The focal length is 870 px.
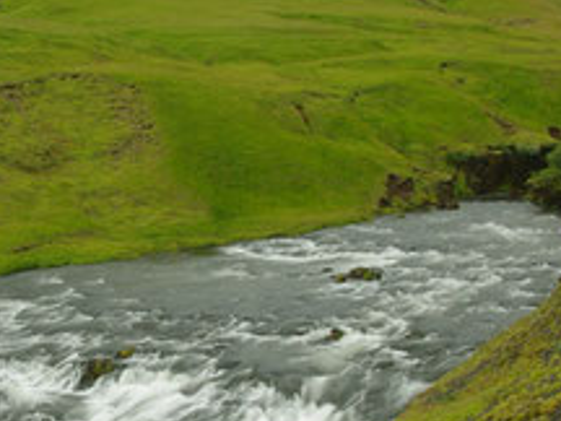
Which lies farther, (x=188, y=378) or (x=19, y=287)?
(x=19, y=287)

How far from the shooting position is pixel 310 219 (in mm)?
69203

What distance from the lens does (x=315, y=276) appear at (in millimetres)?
49785

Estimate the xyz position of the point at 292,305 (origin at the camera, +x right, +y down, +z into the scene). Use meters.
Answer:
(0.51, 4.78, 43.27)

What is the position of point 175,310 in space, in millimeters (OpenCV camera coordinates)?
(-5409, 5120, 43596)

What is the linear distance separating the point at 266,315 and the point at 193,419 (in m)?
12.9

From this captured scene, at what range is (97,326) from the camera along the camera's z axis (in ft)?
135

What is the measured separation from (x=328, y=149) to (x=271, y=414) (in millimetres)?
54467

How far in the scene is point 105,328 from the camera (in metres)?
40.6

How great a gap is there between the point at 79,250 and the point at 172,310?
16609mm

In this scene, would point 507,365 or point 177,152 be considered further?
point 177,152

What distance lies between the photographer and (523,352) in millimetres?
19957

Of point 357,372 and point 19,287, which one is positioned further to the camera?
point 19,287

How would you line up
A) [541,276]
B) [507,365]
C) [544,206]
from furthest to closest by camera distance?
[544,206]
[541,276]
[507,365]

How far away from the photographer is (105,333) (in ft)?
130

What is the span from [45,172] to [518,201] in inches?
1634

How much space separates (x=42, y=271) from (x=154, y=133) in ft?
88.4

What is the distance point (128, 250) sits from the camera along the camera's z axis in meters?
58.7

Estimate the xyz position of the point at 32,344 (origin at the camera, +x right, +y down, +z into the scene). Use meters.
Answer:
(-11.42, 6.13, 38.49)

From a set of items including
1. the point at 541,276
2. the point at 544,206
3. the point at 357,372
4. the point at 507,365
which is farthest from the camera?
the point at 544,206

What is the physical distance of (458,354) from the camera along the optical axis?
33.1 meters

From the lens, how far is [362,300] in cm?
4338

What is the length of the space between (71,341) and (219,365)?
27.7ft
